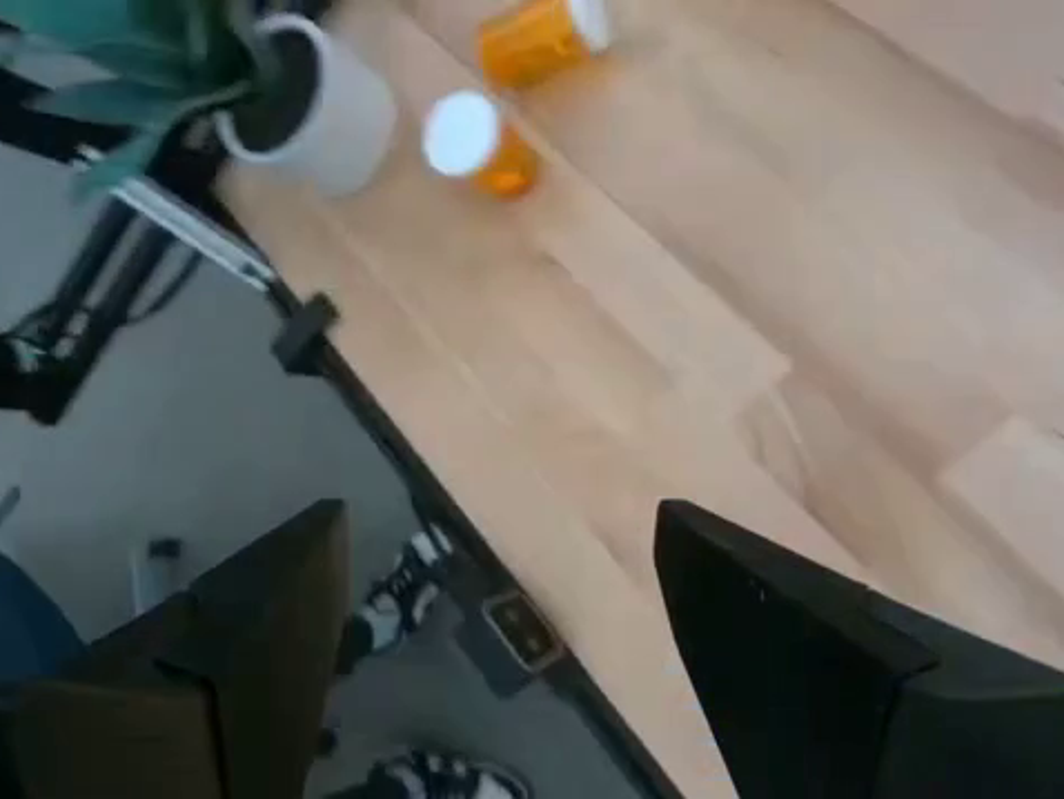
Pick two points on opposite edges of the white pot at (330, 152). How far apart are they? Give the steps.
Physical size ≈ 8.4 cm
Opposite edges: (285, 170), (340, 44)
Size in pixels = sqrt((340 - 285)^2 + (170 - 44)^2) = 137 px
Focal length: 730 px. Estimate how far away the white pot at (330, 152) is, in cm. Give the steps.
Depth = focal length * physical size / size in pixels = 730 * 8.4 / 137 = 44.8 cm
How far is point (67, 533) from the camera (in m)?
2.05
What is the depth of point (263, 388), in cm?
168.0
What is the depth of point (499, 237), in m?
0.45
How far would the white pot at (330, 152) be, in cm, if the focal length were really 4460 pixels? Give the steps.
Depth = focal length * physical size / size in pixels = 4460 * 8.4 / 137 = 273.5 cm
